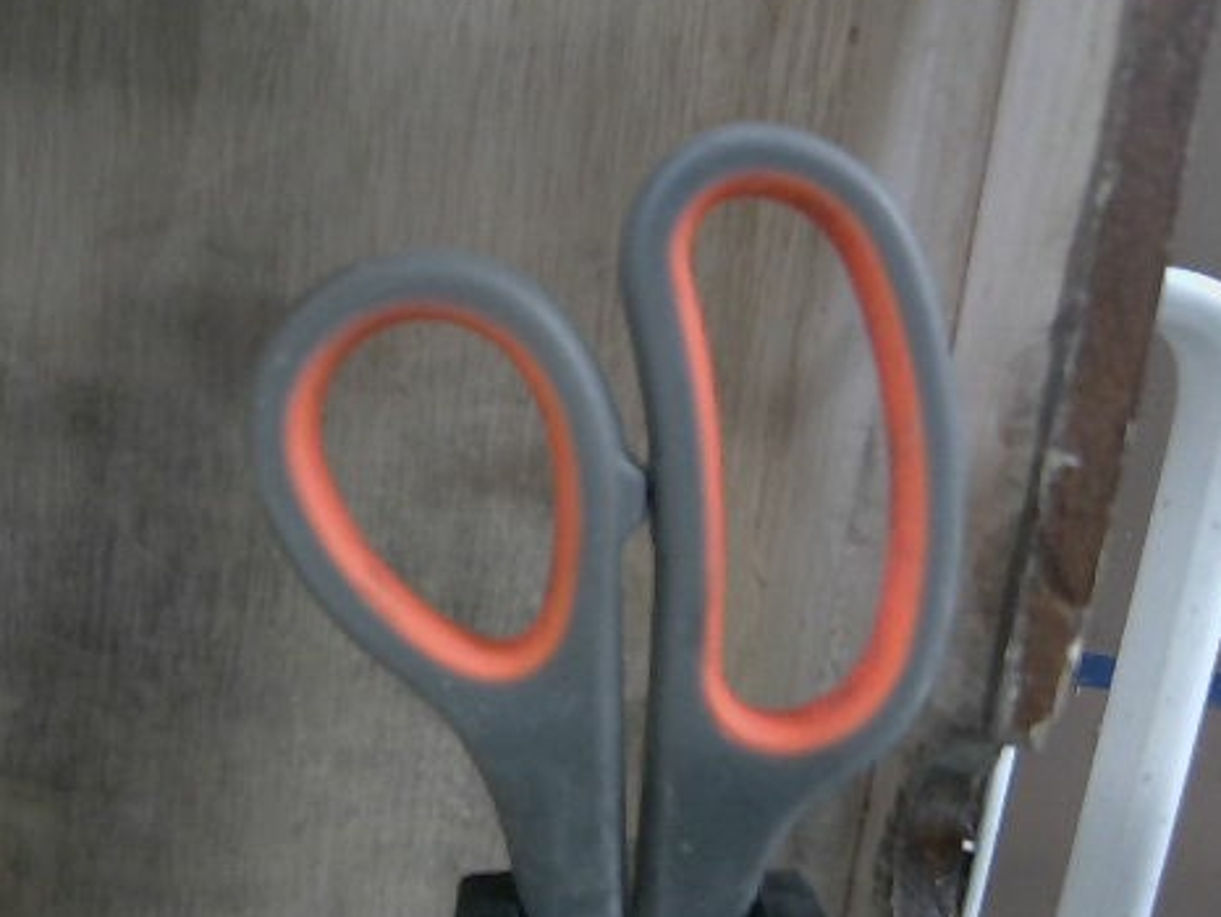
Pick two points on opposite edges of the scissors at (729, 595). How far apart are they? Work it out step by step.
Real size ≈ 6.5 cm
Edge pixels: (451, 725), (959, 488)
Apparent size = sqrt((959 - 451)^2 + (725 - 488)^2) = 561 px
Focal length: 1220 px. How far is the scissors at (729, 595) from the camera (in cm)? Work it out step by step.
Distance = focal length * real size / apparent size = 1220 * 6.5 / 561 = 14.1 cm
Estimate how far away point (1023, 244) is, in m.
0.144
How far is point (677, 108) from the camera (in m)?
0.192
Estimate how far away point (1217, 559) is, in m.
0.169
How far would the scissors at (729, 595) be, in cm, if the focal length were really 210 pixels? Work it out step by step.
Distance = focal length * real size / apparent size = 210 * 6.5 / 561 = 2.4 cm
